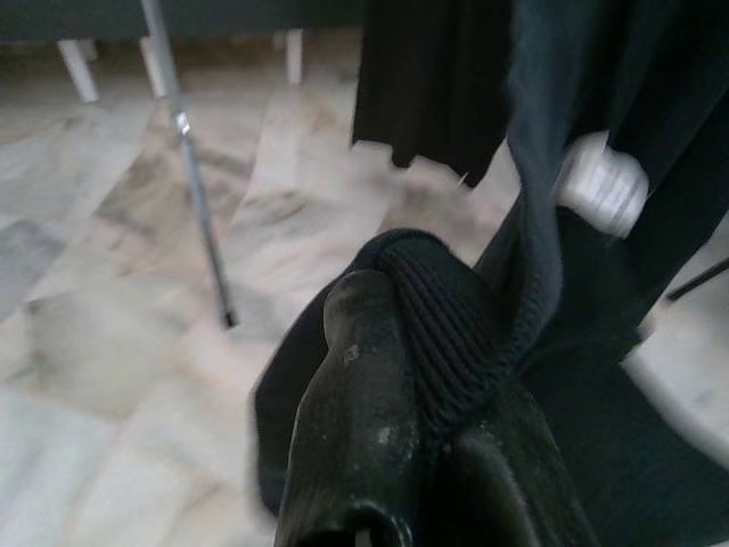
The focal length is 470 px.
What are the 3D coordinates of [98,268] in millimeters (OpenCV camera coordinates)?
(-552, -16, 921)

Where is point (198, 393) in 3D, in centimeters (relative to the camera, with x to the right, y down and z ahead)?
(-30.3, 20.5, 80.2)

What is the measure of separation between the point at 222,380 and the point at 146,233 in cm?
39.4

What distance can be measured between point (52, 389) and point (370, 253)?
905mm

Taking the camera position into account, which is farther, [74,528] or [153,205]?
[153,205]

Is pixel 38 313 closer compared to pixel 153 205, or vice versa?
pixel 38 313

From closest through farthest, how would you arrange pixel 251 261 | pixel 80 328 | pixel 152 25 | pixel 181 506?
pixel 152 25
pixel 181 506
pixel 80 328
pixel 251 261

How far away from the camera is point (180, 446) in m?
0.749

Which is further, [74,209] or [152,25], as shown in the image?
[74,209]

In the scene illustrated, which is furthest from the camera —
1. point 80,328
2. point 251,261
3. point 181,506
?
point 251,261

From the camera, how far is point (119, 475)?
28.07 inches

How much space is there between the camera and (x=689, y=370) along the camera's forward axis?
92.0cm

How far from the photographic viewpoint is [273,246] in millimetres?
1005

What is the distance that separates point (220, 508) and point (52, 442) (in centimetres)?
30.1

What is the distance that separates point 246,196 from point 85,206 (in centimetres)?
34.8

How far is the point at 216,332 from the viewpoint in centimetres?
86.9

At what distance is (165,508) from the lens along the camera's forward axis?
686 mm

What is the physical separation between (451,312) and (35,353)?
3.192ft

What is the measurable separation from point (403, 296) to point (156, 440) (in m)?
0.810

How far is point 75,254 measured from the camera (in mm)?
933

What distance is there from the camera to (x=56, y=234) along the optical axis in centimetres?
95.8

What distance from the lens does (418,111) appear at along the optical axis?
902mm

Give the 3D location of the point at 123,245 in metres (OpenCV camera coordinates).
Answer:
(-0.522, -0.065, 0.960)
